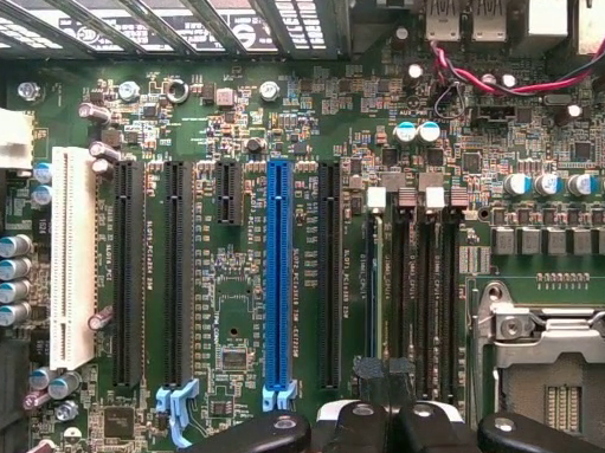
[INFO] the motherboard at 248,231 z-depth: 0.19m
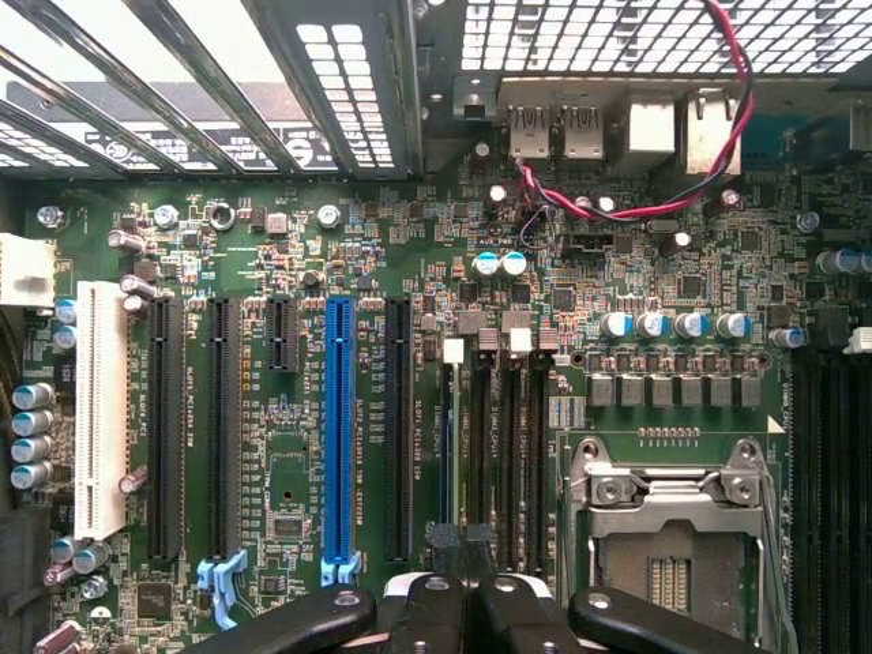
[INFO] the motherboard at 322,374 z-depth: 0.19m
